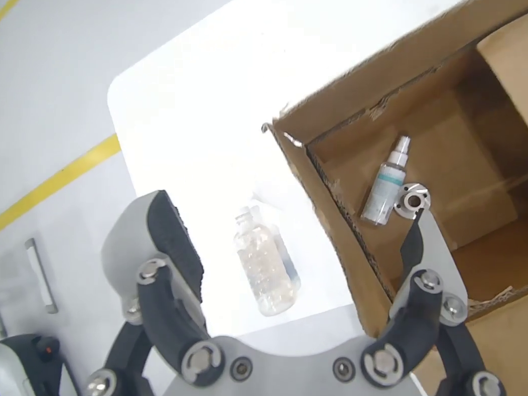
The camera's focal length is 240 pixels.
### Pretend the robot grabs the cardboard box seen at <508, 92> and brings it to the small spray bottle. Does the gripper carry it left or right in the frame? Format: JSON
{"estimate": "left"}

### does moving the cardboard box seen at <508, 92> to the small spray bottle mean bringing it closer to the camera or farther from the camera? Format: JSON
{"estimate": "farther"}

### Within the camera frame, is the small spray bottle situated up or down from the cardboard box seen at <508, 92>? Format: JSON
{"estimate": "down"}

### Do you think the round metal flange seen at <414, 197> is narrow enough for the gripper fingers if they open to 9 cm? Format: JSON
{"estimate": true}

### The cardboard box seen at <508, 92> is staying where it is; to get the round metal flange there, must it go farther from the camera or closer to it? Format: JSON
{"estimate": "closer"}

